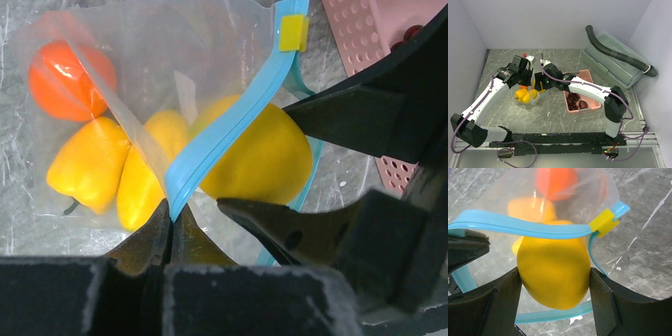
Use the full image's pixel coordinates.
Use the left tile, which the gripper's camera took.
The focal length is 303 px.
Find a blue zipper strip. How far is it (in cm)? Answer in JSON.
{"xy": [222, 133], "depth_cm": 11.6}
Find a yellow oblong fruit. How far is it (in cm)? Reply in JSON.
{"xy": [145, 175], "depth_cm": 26.8}
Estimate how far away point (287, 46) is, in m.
0.128
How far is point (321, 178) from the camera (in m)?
0.358
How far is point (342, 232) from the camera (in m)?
0.083
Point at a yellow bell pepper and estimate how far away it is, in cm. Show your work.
Location: (89, 165)
Endpoints: (73, 197), (115, 122)
Size in the image = √((115 - 73)² + (197 - 122)²) = 86 px
Real size ≈ 7.8 cm
Depth = focal length × real size / size in the image = 303 × 7.8 / 86 = 27.5 cm
